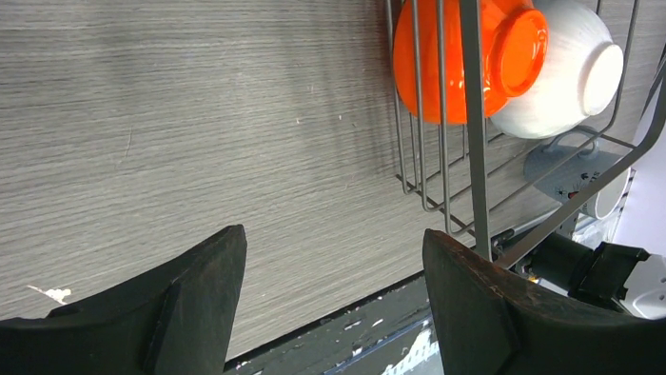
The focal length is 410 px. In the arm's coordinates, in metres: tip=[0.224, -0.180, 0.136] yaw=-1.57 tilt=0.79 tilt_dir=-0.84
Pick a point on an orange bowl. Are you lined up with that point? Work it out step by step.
Orange bowl: at (512, 23)
Where the gripper would land if lowered vertically: (208, 151)
Offset right in the image ≈ 0.150 m
Offset up in the image ≈ 0.071 m
Image right, in the arm's axes = (cos(yaw), sin(yaw)) = (cos(-1.57), sin(-1.57)) = (0.001, -1.000)
Image up, in the arm's axes = (-sin(yaw), cos(yaw)) = (1.000, 0.001)
Move = offset right * image right + offset up * image up = 0.150 * (0.001, -1.000) + 0.071 * (1.000, 0.001) = (0.071, -0.150) m
Target = tip + move = (0.224, -0.180) + (0.071, -0.150) = (0.295, -0.330) m
Length of the move = sqrt(0.071^2 + (-0.150)^2) = 0.166 m
Lined up (within 0.02 m)? 0.166 >= 0.02, so no
